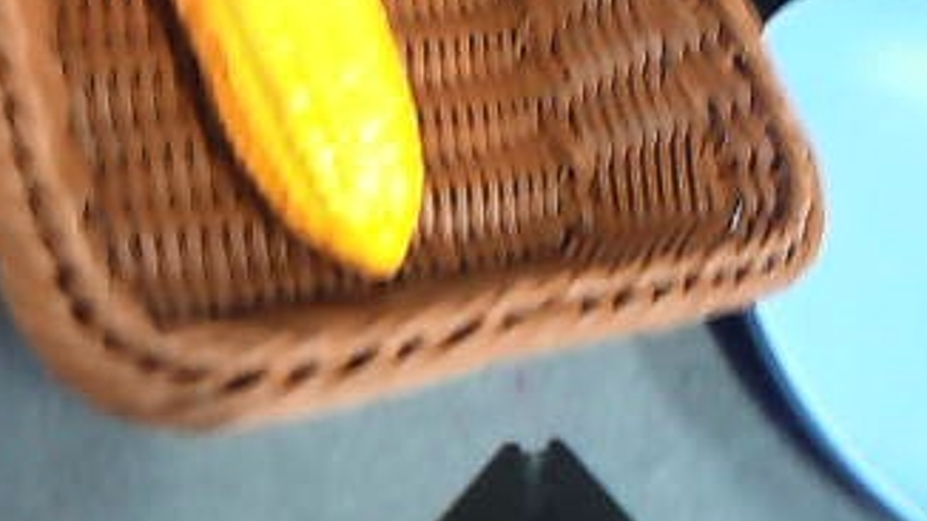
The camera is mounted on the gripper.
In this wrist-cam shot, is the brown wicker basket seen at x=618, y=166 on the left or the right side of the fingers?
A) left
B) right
B)
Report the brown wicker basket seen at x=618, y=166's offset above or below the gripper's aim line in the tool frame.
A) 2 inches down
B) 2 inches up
A)
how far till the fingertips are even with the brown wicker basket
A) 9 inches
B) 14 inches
A)
